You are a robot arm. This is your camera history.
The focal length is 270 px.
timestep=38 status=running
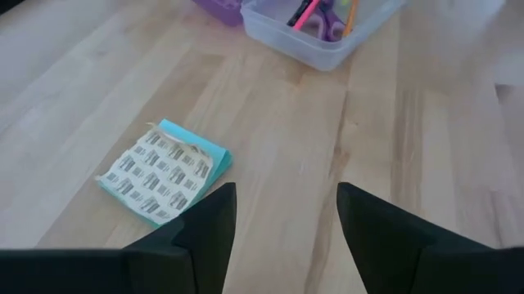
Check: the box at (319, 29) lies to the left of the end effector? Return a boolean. false
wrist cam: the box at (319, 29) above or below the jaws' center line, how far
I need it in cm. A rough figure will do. 8 up
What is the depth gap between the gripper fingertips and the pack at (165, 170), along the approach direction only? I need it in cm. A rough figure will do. 9
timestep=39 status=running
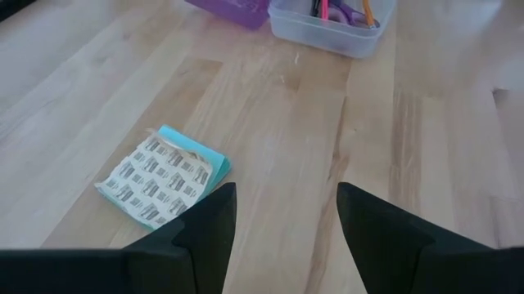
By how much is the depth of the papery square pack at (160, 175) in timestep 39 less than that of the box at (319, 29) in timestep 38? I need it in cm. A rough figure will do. 10
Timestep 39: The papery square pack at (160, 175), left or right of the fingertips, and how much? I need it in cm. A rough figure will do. 9 left
